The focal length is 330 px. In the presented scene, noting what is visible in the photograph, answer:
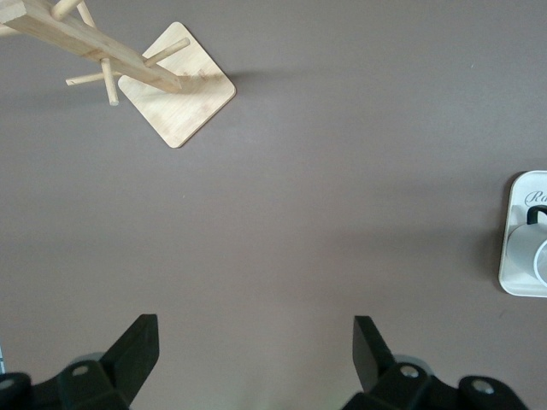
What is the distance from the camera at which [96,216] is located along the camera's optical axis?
651 millimetres

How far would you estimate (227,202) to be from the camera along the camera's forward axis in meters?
0.619

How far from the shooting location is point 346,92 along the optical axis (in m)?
0.564

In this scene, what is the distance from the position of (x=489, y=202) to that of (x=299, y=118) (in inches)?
14.16

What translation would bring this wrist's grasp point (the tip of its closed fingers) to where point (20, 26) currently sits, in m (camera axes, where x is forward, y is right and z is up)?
(0.112, -0.204, 0.215)

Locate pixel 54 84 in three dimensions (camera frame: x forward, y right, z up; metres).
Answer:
(0.616, -0.416, 0.234)

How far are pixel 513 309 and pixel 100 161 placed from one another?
2.676 ft

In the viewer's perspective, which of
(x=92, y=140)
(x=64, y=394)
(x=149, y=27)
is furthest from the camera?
(x=92, y=140)

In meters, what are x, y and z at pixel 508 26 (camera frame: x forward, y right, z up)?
(0.523, 0.370, 0.289)

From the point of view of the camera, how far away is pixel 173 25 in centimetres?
56.9

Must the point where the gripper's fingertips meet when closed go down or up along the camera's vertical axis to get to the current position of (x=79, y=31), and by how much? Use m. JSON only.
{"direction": "up", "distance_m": 0.236}

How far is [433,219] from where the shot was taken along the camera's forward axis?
0.584 meters

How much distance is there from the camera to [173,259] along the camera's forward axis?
0.649 meters

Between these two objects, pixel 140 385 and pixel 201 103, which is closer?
pixel 140 385

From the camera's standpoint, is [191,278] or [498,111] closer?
[498,111]

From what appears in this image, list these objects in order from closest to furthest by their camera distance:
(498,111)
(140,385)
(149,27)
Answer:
(140,385) < (498,111) < (149,27)

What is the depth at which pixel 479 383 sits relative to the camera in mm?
98

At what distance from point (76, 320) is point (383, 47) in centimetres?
79.9

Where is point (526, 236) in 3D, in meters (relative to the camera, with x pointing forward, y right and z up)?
(0.527, 0.403, -0.044)

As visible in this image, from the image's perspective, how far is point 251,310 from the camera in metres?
0.649

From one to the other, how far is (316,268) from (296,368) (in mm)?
214

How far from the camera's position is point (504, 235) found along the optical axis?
0.570m

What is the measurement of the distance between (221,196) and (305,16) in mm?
342

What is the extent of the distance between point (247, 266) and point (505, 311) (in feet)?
1.575

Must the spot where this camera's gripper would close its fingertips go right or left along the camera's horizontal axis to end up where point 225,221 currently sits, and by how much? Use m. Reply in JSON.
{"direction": "left", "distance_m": 0.086}

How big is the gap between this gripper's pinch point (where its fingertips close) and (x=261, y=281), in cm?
48.0

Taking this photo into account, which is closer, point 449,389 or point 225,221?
point 449,389
